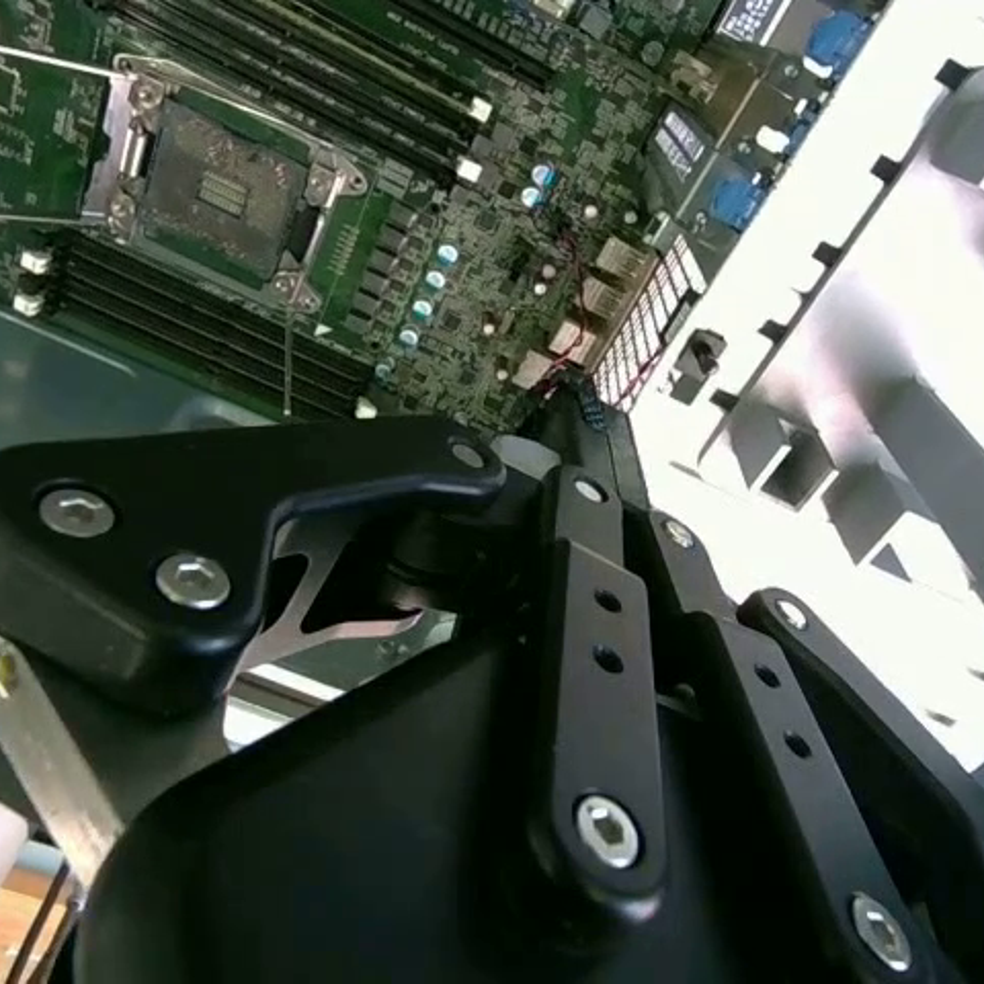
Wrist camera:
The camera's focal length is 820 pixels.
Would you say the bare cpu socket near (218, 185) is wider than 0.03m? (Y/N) Y
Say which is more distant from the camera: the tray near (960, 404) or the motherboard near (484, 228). I think the tray.
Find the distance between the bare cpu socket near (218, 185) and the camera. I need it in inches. 13in.
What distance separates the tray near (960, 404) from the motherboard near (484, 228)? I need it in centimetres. I'd say 24cm.
